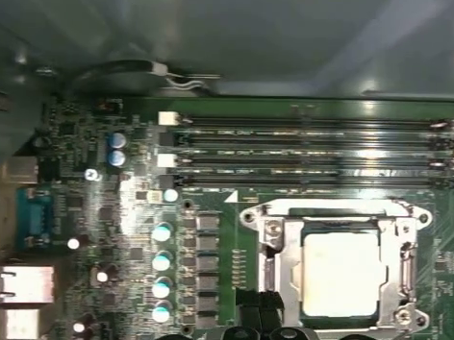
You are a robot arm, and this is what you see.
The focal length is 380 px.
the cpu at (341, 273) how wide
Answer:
My estimate is 43 mm.
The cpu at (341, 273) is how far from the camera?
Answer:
The cpu at (341, 273) sits about 197 mm away.
